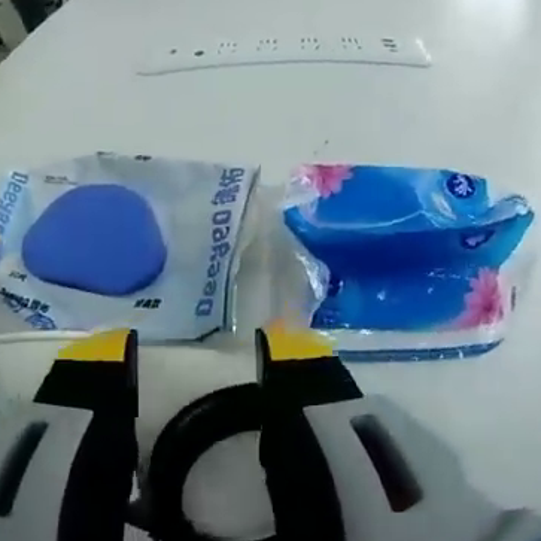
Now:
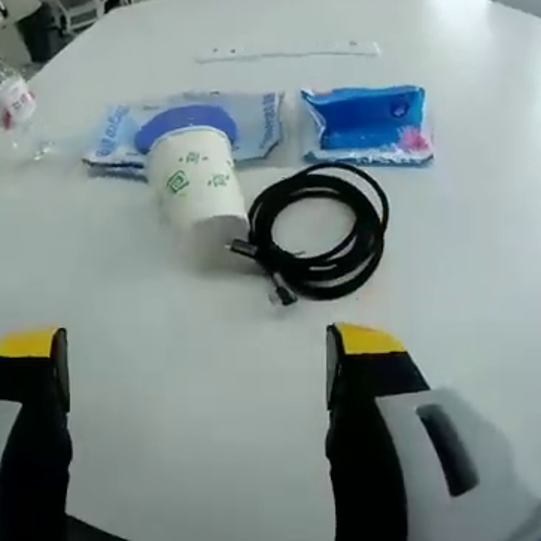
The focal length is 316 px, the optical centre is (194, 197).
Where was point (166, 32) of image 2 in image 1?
[128, 19]
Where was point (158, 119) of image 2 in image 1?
[58, 209]
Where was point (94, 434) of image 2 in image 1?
out of view
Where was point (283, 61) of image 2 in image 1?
[278, 76]
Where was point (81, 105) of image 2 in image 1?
[3, 143]
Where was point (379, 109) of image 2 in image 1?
[444, 249]
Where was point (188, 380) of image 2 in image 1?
out of view
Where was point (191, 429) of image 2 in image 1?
out of view
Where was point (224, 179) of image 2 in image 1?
hidden
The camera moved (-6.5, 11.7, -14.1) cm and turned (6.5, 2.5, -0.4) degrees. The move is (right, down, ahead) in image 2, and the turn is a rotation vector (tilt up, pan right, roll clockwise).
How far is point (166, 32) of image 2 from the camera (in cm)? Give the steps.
Match in image 1: (128, 19)
Lens distortion: too large to triangulate
Depth by eye ~ 60.9 cm
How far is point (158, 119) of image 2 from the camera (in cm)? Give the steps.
Match in image 1: (58, 209)
Lens distortion: too large to triangulate
Depth by eye ~ 34.2 cm
